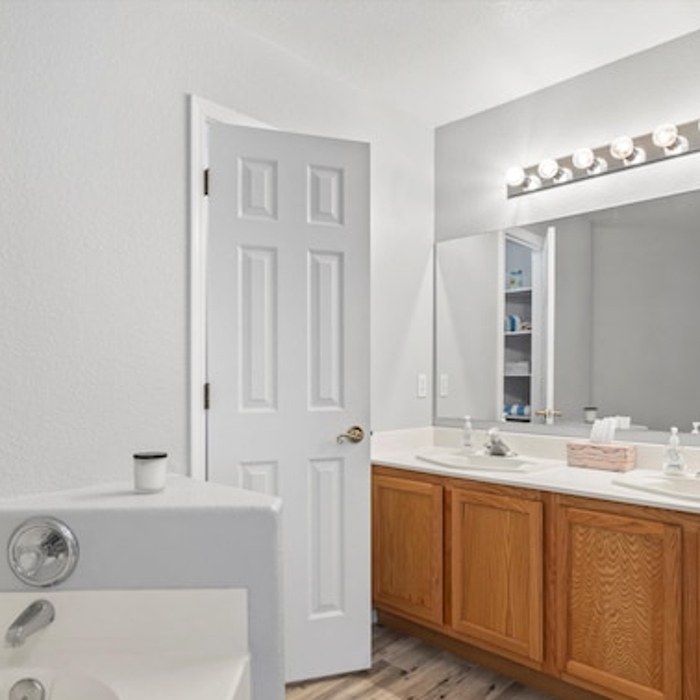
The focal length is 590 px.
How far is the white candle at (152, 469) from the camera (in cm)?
147.3
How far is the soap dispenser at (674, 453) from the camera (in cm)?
217.2
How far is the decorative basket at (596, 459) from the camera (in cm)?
239.5
